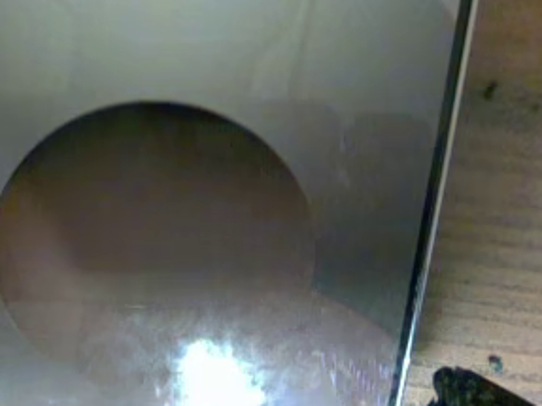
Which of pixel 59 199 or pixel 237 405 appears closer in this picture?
pixel 59 199

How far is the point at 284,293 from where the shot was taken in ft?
0.32

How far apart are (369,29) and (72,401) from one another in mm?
73

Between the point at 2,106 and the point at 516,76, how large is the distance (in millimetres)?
74

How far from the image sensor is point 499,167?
0.338 ft

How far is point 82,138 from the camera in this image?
0.08 metres

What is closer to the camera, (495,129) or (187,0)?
(187,0)

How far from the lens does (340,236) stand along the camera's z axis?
95mm

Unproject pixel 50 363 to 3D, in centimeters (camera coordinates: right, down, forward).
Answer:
(-3.5, 2.6, 9.4)

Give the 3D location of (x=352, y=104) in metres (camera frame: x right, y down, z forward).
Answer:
(0.010, -0.013, 0.087)

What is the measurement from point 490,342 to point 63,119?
82 mm

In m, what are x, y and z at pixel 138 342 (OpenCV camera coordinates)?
(-0.021, 0.022, 0.096)

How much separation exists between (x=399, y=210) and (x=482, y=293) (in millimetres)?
26

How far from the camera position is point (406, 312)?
10.4cm

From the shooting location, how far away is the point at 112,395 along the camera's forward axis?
9.8cm

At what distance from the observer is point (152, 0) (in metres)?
0.07

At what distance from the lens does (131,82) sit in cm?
7.9

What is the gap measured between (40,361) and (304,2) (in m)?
0.07

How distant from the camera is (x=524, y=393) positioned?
121 millimetres

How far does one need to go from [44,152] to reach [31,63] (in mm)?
12

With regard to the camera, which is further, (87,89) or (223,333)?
(223,333)
